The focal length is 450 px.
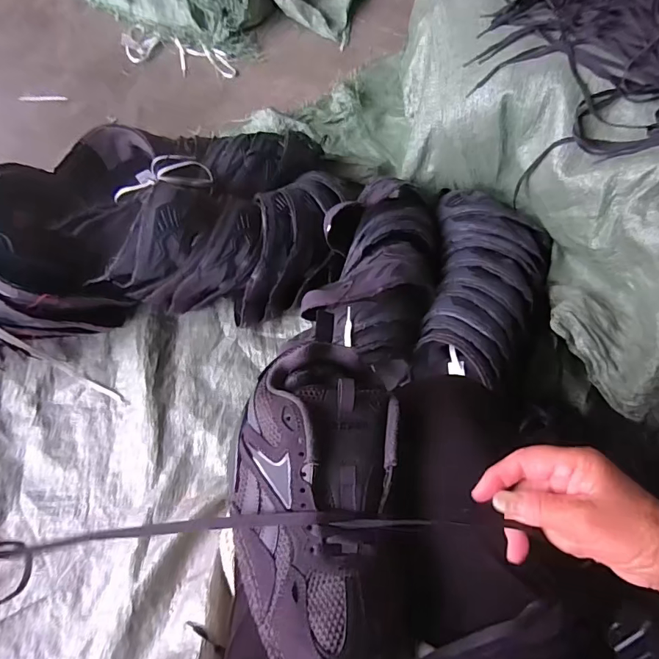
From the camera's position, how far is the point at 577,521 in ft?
0.880

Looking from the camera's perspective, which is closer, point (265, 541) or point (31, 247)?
point (265, 541)

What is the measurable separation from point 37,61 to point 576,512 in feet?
4.797

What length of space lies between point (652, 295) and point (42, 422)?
96.4cm

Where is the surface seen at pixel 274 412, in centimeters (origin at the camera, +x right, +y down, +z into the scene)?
(-3.7, 5.9, 32.5)

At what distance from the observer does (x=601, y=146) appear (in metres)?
0.615

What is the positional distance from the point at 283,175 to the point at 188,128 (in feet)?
1.163

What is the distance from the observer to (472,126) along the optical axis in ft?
2.393

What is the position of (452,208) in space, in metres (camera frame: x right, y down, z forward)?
(0.216, -0.209, 0.775)

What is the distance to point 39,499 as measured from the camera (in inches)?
30.09

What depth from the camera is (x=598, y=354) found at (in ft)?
2.071

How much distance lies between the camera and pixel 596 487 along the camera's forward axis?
276 millimetres

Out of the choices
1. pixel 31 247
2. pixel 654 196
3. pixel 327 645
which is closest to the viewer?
pixel 327 645

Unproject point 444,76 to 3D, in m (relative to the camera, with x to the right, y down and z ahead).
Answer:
(0.193, -0.415, 0.740)

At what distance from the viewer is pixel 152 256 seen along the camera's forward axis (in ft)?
2.252

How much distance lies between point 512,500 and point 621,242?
482mm

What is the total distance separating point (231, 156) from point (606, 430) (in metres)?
0.773

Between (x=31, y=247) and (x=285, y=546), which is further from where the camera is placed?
(x=31, y=247)

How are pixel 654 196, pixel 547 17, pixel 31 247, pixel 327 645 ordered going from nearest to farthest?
pixel 327 645, pixel 654 196, pixel 547 17, pixel 31 247

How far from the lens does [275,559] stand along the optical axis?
0.314 meters

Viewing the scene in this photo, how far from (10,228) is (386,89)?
80.5cm

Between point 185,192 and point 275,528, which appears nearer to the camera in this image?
point 275,528

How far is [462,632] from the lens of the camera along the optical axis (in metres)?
0.315
